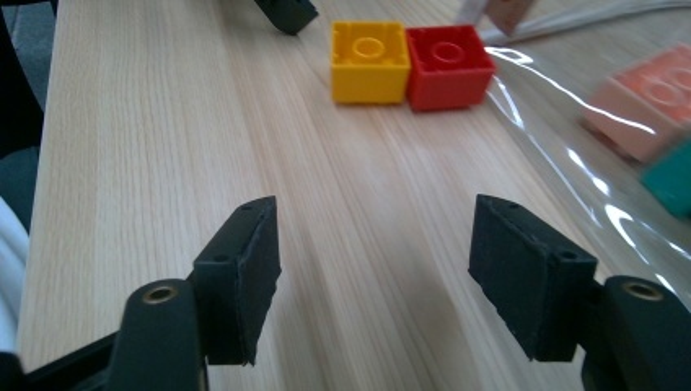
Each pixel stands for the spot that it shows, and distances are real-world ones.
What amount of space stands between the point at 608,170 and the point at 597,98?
0.03 meters

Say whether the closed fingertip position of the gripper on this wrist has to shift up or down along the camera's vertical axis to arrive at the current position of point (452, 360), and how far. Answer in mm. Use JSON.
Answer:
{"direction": "down", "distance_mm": 41}

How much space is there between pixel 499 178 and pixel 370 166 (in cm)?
5.1

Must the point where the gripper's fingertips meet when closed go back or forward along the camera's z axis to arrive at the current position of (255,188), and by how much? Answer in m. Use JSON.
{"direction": "forward", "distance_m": 0.024}

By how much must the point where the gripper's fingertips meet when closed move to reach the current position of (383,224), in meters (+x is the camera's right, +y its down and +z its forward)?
(0.005, 0.002, 0.017)

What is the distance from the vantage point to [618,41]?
0.19 metres

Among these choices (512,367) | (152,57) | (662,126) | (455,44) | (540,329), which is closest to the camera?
(540,329)

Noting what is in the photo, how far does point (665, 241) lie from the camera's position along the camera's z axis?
12.6cm

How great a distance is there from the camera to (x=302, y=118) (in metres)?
0.16

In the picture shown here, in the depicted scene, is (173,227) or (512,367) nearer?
(512,367)

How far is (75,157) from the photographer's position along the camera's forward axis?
0.14m

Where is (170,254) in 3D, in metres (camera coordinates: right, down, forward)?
(-0.060, 0.020, 0.122)

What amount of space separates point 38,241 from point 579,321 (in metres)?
0.16

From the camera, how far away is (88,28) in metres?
0.19

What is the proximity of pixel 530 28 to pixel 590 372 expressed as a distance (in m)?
0.18

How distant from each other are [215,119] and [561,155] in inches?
5.81

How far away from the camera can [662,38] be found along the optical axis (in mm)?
187

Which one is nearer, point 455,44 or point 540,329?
point 540,329

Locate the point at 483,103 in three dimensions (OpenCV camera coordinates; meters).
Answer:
(0.063, -0.043, 0.161)

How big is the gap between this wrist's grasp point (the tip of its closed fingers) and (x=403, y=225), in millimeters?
20

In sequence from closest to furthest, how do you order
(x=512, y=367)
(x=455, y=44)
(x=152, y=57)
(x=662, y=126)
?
1. (x=512, y=367)
2. (x=662, y=126)
3. (x=455, y=44)
4. (x=152, y=57)

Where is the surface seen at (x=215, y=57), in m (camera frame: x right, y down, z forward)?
(-0.065, -0.070, 0.177)

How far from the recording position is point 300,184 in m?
0.14

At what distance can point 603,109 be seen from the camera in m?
0.14

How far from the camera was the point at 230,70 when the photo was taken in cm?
17.2

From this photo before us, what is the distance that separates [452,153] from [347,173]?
0.04 m

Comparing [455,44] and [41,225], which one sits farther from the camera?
[455,44]
